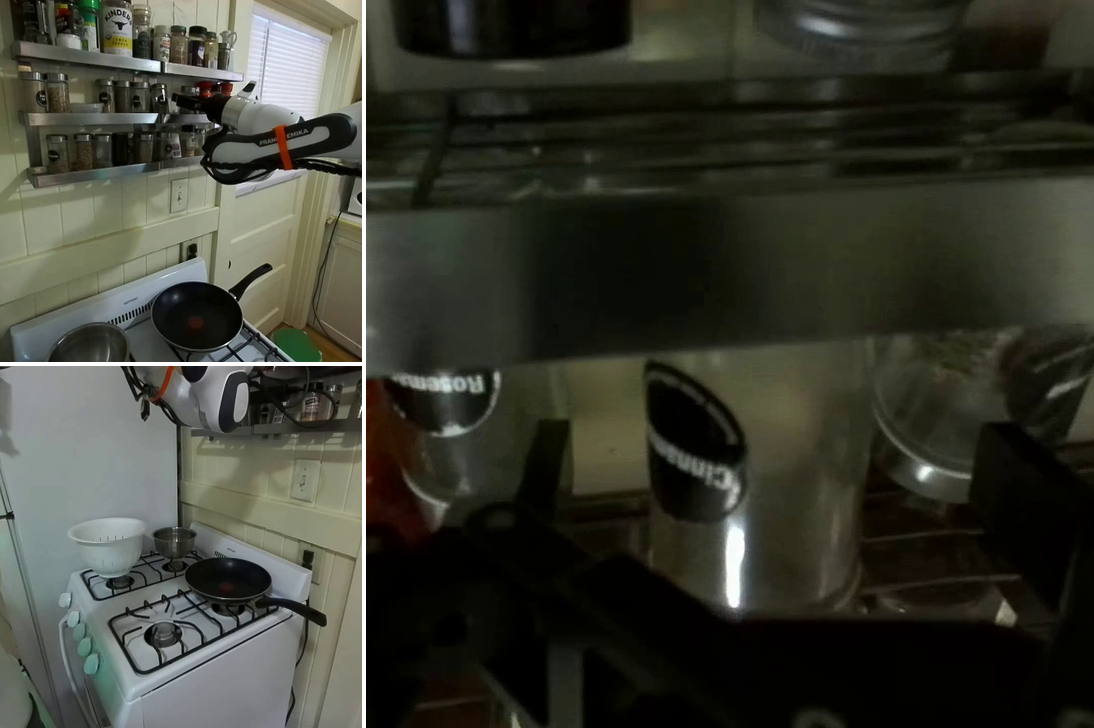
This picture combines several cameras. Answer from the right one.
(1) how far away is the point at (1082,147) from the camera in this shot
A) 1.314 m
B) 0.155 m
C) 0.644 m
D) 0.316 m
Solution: B
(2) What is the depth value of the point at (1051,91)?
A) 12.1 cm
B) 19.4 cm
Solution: B
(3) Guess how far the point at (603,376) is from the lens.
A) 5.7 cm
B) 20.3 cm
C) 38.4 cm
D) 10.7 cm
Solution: B
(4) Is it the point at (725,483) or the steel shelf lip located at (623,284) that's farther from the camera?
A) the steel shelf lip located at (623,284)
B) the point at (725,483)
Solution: B
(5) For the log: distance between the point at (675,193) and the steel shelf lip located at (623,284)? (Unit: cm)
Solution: 1.4 cm
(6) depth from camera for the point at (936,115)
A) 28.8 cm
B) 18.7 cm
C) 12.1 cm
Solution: B
